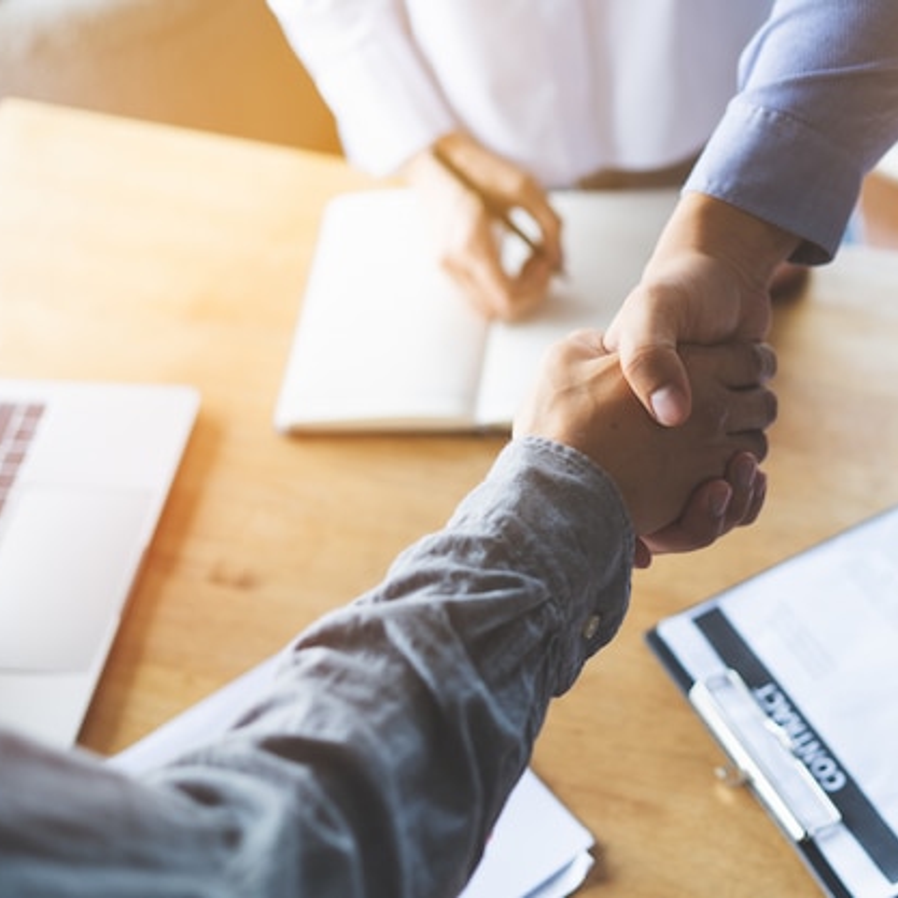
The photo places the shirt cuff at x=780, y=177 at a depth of 1072mm.
